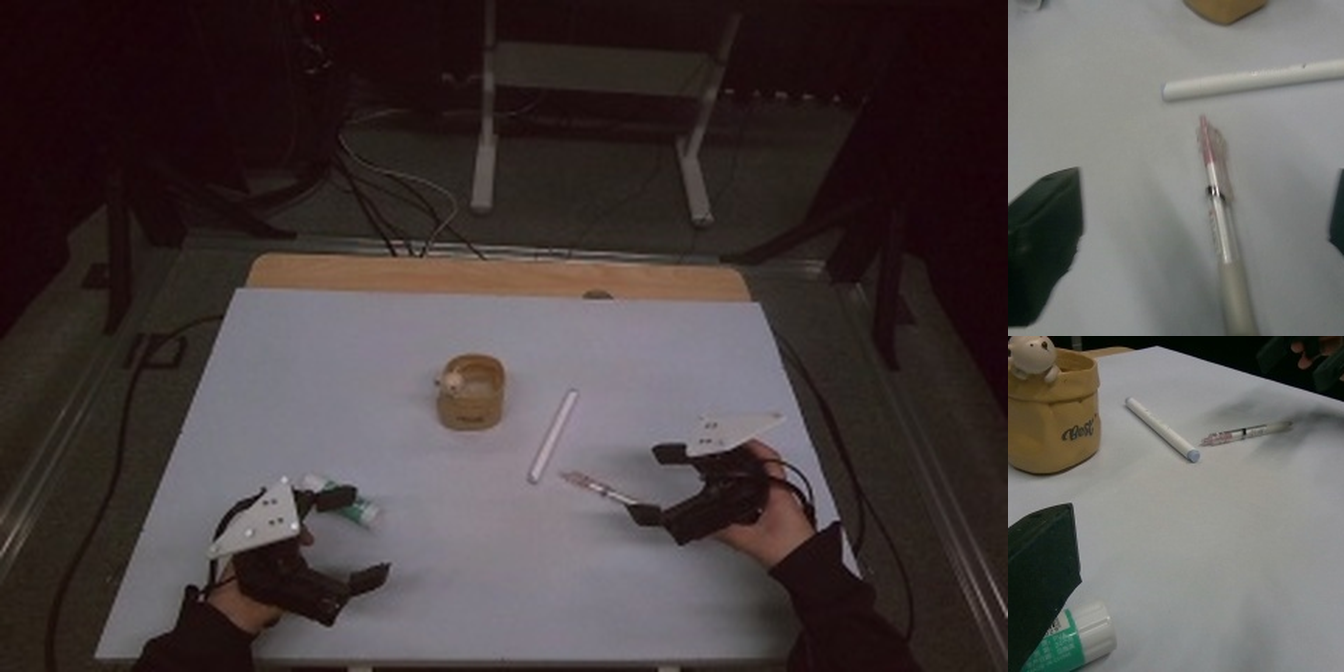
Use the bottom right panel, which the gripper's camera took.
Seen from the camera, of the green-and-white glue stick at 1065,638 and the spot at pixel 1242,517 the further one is the spot at pixel 1242,517.
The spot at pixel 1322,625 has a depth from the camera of 16.8 centimetres.
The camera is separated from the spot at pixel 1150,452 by 30.0 centimetres.
